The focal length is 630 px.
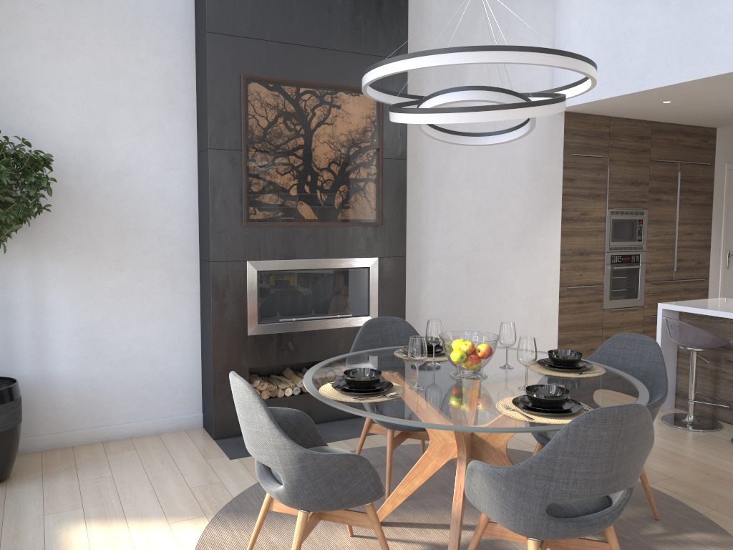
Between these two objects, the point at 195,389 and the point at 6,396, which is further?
the point at 195,389

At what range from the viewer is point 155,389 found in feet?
14.4

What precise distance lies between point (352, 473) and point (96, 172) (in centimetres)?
281

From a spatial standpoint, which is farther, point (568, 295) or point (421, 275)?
point (568, 295)

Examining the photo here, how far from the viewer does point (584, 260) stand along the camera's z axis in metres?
6.18

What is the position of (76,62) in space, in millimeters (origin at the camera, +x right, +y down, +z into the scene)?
(-1827, -1339, 4006)

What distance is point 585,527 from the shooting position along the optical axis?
2.15 m

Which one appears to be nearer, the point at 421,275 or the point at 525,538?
the point at 525,538

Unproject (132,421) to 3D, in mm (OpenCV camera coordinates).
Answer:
(-1599, 999, 4330)

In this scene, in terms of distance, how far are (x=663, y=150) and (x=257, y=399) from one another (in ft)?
19.0

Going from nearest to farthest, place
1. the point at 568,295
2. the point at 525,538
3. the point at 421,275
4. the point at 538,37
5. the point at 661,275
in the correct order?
the point at 525,538 → the point at 421,275 → the point at 538,37 → the point at 568,295 → the point at 661,275

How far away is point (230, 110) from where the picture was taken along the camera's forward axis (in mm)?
4154

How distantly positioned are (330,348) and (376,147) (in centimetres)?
150

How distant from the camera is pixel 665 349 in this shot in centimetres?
495

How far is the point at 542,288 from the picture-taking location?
5961mm

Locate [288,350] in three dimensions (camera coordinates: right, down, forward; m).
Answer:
(-0.55, 0.53, 4.48)

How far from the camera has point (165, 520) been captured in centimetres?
314

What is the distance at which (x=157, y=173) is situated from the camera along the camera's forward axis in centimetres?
428

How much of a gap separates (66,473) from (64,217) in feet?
5.14

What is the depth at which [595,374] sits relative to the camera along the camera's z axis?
2933 millimetres

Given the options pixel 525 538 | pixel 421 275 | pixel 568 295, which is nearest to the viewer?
pixel 525 538

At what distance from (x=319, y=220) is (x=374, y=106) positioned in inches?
37.1

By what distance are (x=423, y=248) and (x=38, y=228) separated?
2.86 m
